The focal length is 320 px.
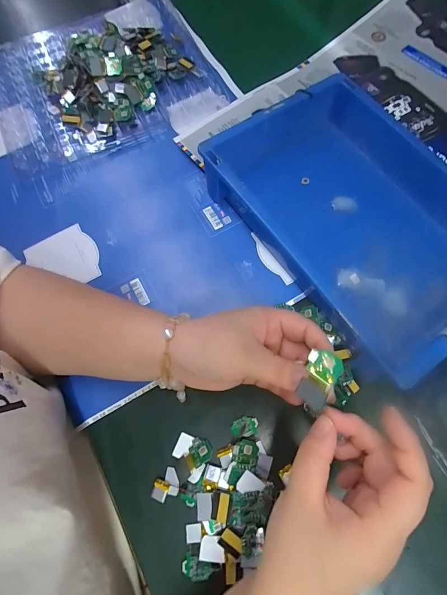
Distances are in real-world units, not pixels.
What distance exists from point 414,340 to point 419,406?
69 millimetres

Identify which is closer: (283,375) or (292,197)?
(283,375)

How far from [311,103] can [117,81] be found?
258mm

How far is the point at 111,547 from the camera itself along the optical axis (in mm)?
283

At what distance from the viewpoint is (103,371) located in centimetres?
28.8

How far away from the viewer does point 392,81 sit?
456 millimetres

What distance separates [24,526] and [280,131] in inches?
16.03

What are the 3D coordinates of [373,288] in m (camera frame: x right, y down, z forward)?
(0.160, -0.011, 0.325)

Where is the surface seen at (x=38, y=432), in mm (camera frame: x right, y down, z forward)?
(-129, 94, 235)

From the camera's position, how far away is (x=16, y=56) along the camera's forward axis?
48.3 cm

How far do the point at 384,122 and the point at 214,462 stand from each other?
1.362 ft

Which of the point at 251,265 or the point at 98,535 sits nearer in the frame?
the point at 98,535

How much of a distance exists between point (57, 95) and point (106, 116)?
0.086 m

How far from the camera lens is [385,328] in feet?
1.040

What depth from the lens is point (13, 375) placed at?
0.815 feet

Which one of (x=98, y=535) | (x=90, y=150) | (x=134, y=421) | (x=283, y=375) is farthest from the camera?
(x=90, y=150)

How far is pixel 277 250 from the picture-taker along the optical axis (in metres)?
0.360

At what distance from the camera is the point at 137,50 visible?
0.441 metres

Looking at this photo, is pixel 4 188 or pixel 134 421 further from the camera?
pixel 4 188

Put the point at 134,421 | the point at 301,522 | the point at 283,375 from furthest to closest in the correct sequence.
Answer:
1. the point at 134,421
2. the point at 283,375
3. the point at 301,522

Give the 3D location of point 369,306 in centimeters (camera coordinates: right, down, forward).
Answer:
(15.5, 0.8, 32.4)

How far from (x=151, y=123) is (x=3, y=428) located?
1.291 ft

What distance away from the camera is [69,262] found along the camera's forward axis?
0.372 metres
